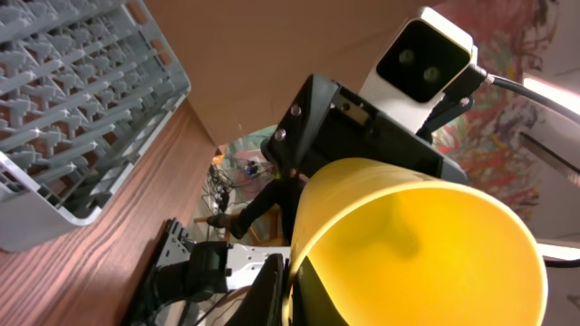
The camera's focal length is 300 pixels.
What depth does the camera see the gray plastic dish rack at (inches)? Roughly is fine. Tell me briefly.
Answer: Roughly 20 inches.
